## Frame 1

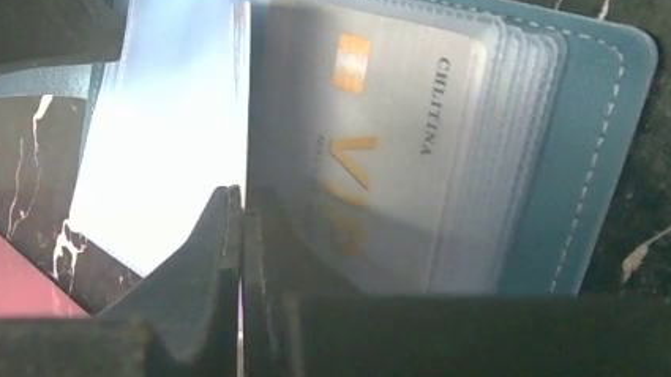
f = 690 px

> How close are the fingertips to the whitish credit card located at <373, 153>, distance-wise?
About 35 millimetres.
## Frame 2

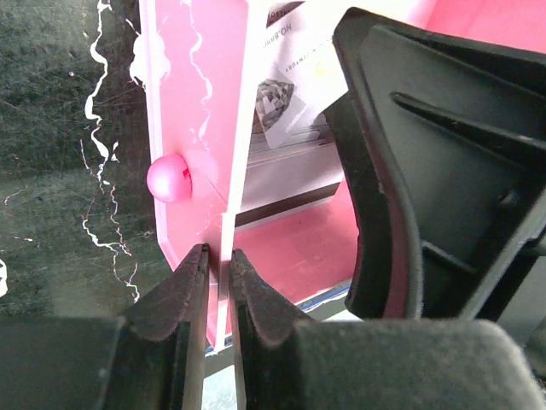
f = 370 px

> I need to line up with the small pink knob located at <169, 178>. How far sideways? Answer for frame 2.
Left: 17 millimetres.
